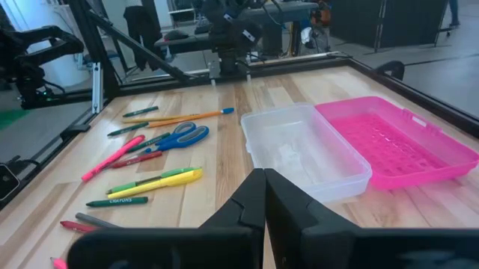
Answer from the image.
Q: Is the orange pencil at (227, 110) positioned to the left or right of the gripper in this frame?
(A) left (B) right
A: A
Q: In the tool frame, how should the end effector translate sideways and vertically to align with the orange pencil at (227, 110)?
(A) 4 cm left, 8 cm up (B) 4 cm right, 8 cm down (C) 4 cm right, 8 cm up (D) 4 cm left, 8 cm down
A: D
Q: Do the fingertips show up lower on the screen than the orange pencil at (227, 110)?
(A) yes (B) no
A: A
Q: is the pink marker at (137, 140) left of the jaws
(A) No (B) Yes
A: B
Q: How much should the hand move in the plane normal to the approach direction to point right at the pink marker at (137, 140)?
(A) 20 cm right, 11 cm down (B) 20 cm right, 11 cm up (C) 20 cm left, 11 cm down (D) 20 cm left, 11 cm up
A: C
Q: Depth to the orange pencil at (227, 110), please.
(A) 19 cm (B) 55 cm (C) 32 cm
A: B
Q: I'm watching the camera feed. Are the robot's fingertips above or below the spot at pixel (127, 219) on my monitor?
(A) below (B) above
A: B
